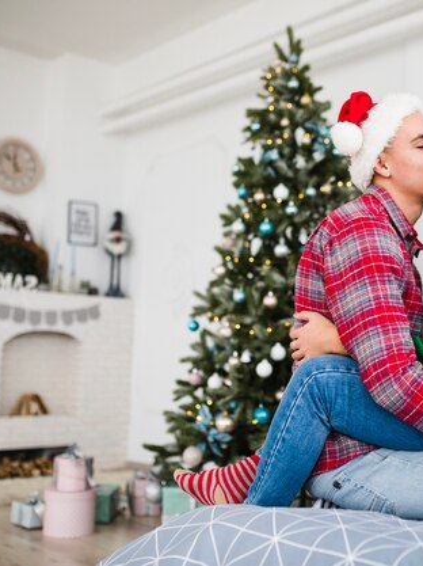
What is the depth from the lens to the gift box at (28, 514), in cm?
338.1
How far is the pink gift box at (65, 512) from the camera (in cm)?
323.4
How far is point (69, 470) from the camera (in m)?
3.275
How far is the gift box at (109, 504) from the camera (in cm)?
355.2
